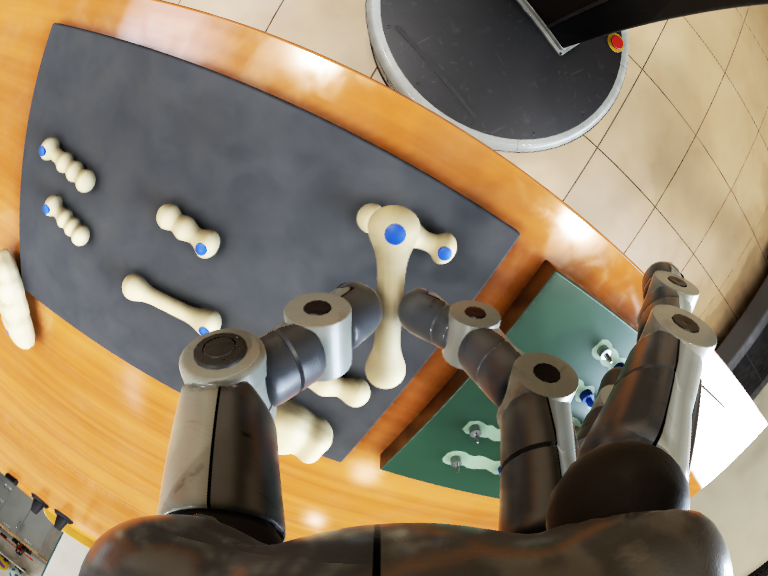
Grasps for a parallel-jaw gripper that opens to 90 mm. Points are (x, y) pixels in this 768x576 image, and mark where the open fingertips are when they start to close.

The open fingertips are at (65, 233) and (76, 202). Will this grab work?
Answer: Yes

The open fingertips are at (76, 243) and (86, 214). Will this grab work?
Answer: Yes

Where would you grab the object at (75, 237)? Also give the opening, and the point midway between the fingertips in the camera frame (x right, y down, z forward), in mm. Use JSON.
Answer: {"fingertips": [[45, 195], [99, 245]], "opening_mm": 79, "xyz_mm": [-254, -55, 201]}

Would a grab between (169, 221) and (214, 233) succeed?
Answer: No

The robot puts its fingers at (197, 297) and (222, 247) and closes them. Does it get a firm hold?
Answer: No

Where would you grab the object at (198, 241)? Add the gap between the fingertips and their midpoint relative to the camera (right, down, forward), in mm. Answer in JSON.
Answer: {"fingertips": [[181, 247], [201, 205]], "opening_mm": 36, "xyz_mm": [-128, -40, 207]}

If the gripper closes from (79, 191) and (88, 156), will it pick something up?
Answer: Yes

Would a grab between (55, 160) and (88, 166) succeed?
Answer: No

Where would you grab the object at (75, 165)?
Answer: [[65, 182], [77, 142]]

